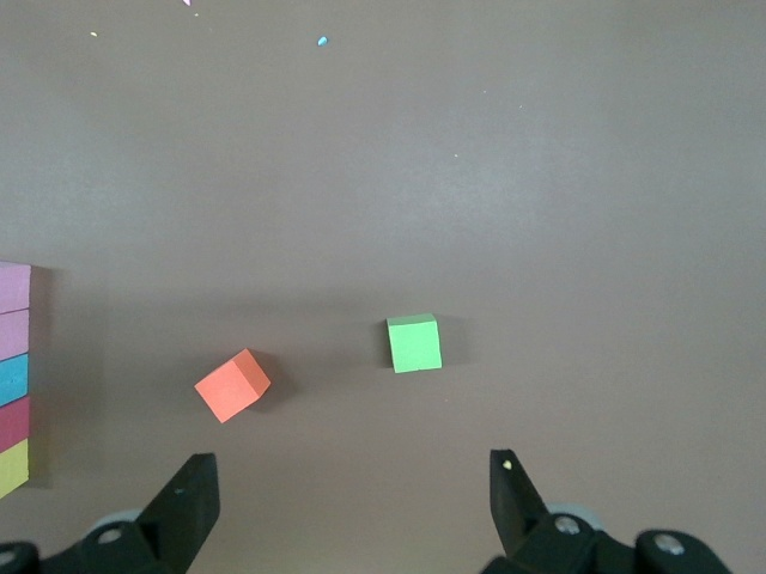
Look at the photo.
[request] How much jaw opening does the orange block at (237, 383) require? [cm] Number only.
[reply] 7.7
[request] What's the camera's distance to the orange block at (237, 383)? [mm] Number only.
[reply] 578
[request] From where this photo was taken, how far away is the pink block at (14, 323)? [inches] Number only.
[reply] 23.6
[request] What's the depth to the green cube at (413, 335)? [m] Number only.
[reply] 0.562
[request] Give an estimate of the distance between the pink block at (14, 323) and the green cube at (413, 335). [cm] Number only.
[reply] 51.9
